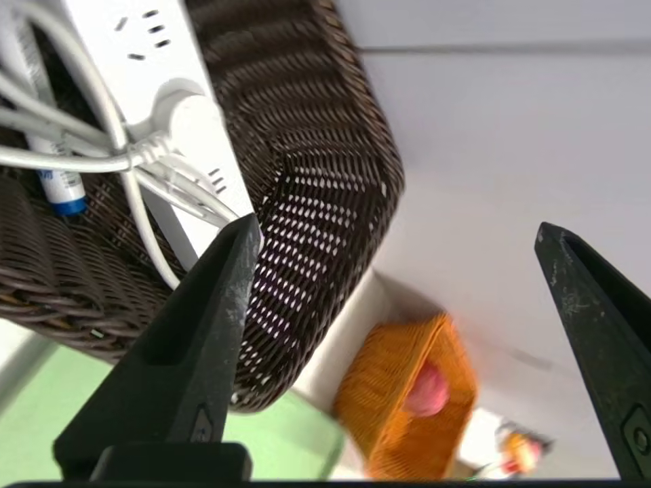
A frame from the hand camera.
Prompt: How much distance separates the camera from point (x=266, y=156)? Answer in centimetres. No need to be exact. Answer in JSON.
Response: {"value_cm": 34}

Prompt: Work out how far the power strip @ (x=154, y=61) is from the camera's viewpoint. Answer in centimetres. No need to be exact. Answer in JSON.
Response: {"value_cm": 21}

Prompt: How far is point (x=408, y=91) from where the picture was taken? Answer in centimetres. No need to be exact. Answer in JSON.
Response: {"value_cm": 26}

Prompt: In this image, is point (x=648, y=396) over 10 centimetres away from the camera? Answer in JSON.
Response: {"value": false}

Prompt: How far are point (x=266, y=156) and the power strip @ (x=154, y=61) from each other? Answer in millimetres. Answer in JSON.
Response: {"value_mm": 135}

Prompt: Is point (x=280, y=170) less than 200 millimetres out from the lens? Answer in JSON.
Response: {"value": false}

